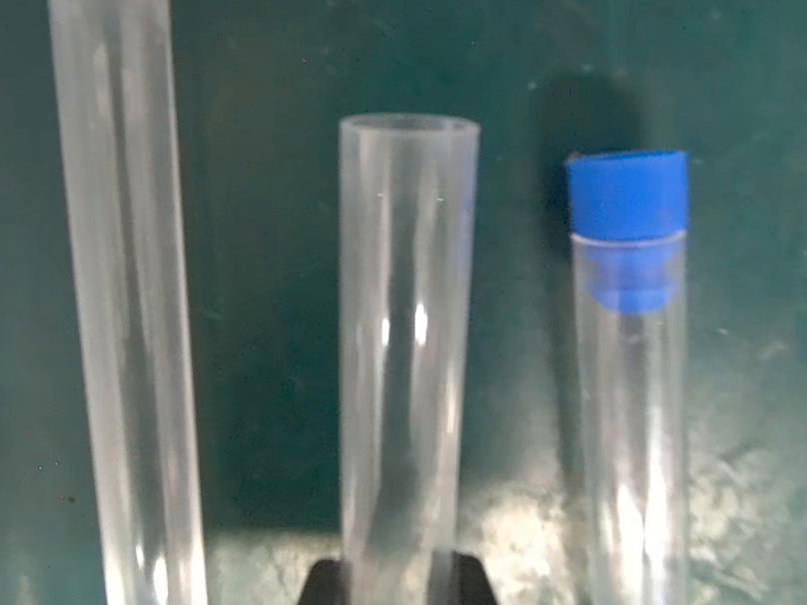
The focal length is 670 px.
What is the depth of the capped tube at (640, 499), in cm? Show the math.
Actual size ≈ 1.5 cm
Edges: (586, 500), (687, 499)
Size in the image = sqrt((687 - 586)^2 + (500 - 499)^2) = 101 px
Depth = focal length * actual size / size in the image = 670 * 1.5 / 101 = 10.0 cm
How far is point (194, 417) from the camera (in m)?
0.104
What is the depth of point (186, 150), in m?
0.098
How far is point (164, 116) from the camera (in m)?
0.096
